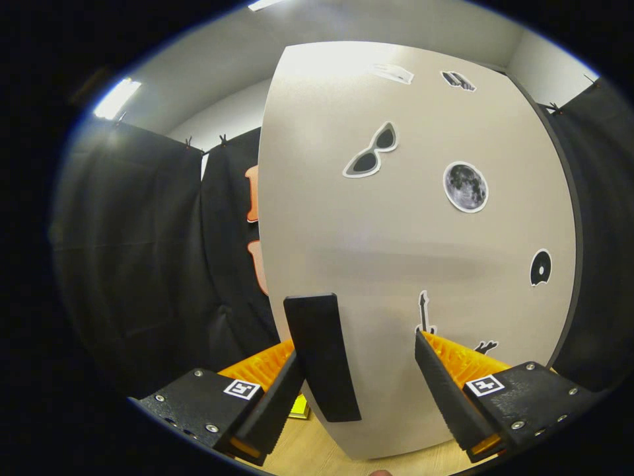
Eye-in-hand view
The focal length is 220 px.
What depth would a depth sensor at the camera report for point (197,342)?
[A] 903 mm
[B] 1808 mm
[A] 903 mm
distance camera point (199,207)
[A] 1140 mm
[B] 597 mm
[A] 1140 mm
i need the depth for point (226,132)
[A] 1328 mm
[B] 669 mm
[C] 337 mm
[A] 1328 mm
